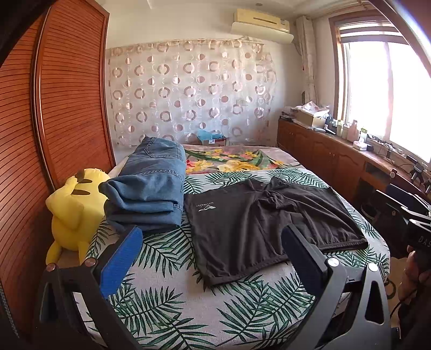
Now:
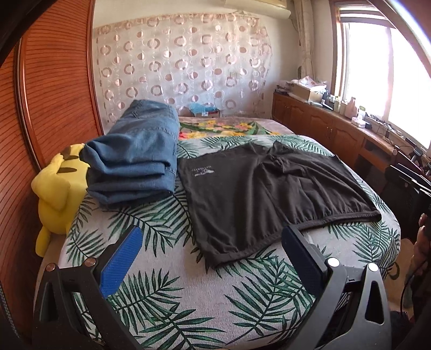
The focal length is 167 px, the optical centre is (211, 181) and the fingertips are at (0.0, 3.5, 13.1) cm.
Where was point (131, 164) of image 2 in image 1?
[146, 202]
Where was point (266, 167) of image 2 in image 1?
[261, 203]
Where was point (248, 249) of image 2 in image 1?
[238, 274]
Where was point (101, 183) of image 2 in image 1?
[120, 215]
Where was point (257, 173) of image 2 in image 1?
[252, 209]
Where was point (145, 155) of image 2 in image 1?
[157, 195]
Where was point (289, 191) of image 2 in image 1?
[278, 226]
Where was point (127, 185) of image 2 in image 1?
[141, 218]
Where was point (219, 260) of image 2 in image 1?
[214, 282]
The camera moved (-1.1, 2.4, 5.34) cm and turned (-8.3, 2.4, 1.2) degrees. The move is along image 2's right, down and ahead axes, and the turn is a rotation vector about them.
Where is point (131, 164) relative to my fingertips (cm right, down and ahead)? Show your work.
Match in image 1: (146, 202)
Lens distortion: too large to triangulate
Estimated depth ≈ 22.3 cm
Right of the camera ≈ -11.7 cm
Down from the camera ≈ -2.4 cm
Offset = (right, down, depth) - fingertips = (-11.7, -2.4, 22.3) - (0.0, 3.5, 13.1) = (-11.7, -5.9, 9.2) cm
Between the fingers? no
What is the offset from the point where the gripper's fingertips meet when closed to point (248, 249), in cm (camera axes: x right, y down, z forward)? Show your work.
Match in image 1: (238, 274)
Lens distortion: too large to triangulate
Estimated depth ≈ 18.7 cm
Right of the camera ≈ 4.5 cm
Down from the camera ≈ 8.3 cm
Offset = (right, down, depth) - fingertips = (4.5, 8.3, 18.7) - (0.0, 3.5, 13.1) = (4.5, 4.8, 5.6) cm
Between the fingers? no
